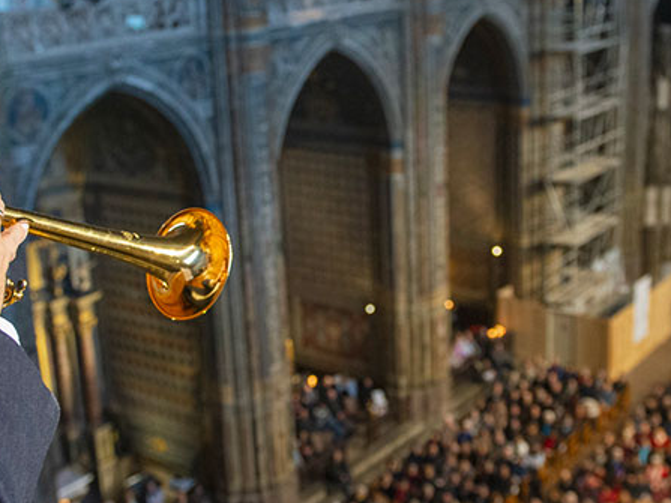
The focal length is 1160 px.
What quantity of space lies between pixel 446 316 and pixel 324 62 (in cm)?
471

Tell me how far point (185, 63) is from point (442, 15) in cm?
546

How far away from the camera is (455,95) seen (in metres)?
22.4

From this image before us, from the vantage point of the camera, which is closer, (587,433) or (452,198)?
(587,433)

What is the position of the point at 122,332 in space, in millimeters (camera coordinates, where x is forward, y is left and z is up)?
(17503, 3204, -1224)

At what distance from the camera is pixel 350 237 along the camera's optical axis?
64.5 ft

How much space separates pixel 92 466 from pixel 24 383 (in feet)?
55.0

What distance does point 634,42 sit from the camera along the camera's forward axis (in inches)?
942

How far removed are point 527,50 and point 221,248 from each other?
19.3 metres

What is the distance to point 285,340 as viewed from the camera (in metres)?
16.1

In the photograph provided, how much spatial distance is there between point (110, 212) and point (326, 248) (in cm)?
444

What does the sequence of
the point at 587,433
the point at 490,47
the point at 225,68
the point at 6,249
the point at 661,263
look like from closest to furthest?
the point at 6,249
the point at 225,68
the point at 587,433
the point at 490,47
the point at 661,263

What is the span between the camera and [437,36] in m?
18.1

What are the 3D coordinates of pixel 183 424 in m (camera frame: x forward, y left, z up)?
(16.95, 2.21, -2.53)

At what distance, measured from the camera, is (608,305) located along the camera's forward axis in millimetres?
21940

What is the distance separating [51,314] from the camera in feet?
54.0

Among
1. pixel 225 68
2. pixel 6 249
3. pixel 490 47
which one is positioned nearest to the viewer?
pixel 6 249

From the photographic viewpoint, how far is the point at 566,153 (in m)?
22.6

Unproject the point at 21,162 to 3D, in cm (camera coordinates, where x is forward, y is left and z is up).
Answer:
(1263, 339, 96)

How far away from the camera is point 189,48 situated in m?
14.4

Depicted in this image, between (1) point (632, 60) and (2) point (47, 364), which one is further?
(1) point (632, 60)

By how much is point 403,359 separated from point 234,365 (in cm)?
439

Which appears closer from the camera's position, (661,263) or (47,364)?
(47,364)
